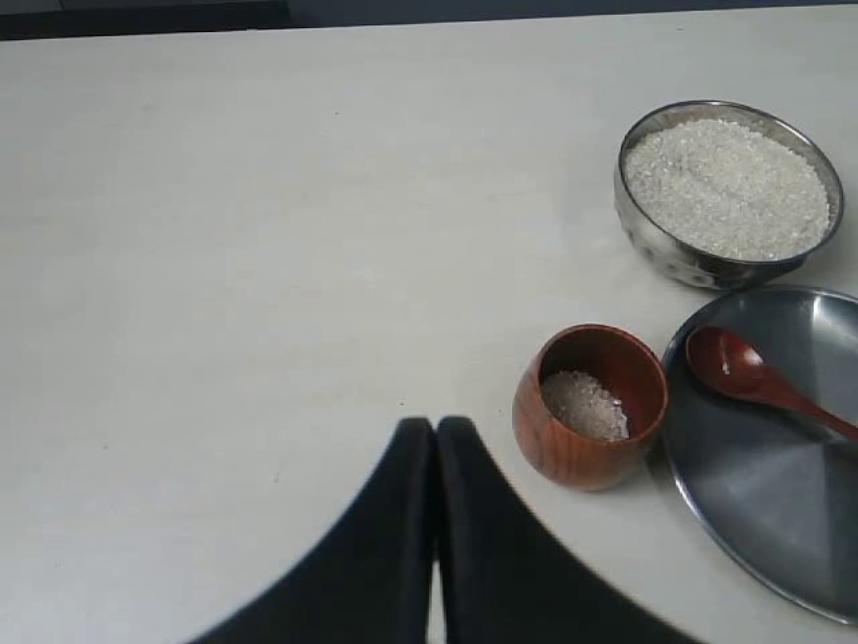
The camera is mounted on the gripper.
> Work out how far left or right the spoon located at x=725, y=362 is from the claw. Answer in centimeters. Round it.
right: 18
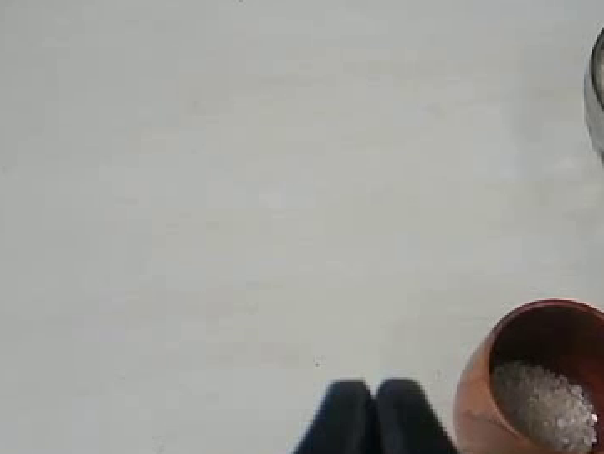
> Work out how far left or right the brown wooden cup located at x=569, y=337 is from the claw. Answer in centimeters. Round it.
right: 9
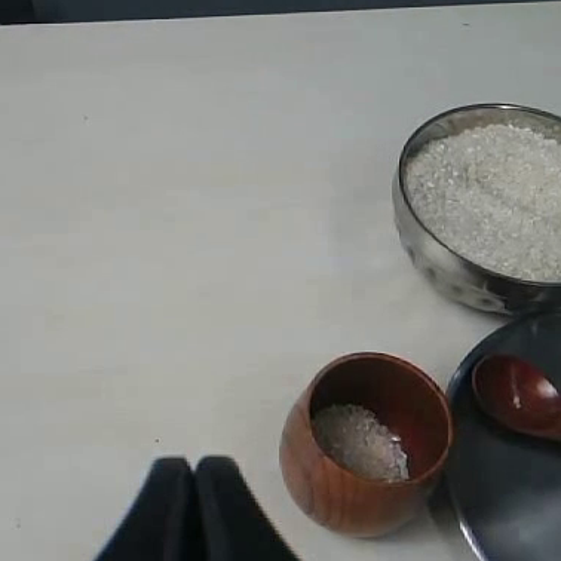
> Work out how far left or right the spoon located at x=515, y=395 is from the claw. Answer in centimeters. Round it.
right: 18
